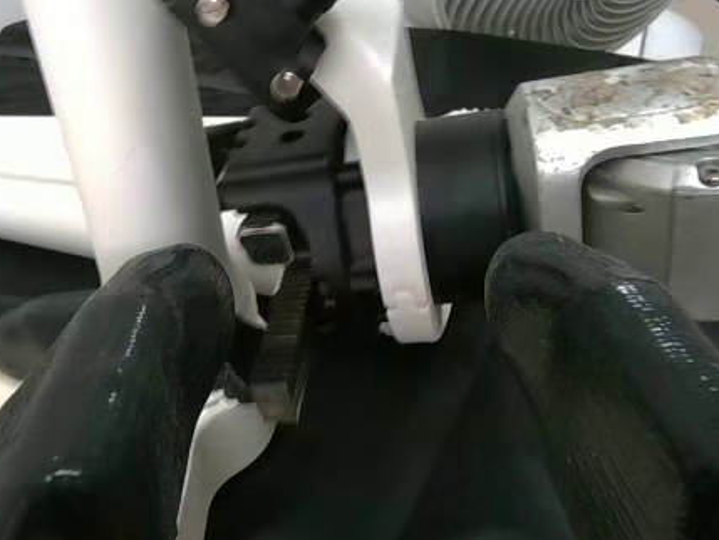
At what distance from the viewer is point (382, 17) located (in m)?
0.138

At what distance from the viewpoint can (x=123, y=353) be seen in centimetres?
6.6

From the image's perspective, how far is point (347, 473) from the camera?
0.612 feet

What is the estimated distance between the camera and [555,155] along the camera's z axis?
142mm

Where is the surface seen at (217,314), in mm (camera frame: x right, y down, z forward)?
(-21, 7, 100)

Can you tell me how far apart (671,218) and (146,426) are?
116 mm

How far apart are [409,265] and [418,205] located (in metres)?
0.013

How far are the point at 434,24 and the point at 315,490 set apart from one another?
0.363m

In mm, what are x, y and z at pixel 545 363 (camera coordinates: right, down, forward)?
(22, 11, 86)

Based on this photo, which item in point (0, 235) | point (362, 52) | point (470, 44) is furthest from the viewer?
point (470, 44)

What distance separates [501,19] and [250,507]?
38.9 centimetres

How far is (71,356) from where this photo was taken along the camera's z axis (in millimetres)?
65

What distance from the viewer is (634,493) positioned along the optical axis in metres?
0.067

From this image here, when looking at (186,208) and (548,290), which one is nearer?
(548,290)

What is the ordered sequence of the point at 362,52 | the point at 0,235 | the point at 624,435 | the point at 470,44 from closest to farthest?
the point at 624,435
the point at 362,52
the point at 0,235
the point at 470,44

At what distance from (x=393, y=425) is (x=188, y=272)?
11.5 centimetres

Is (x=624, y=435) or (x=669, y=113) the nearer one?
(x=624, y=435)

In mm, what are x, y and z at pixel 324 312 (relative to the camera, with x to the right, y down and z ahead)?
(-9, 10, 164)

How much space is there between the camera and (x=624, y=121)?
0.468 ft

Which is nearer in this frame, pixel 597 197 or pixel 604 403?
pixel 604 403

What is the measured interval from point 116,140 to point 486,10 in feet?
1.258

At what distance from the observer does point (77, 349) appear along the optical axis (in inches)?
2.60

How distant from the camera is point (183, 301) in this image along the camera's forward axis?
8.4cm
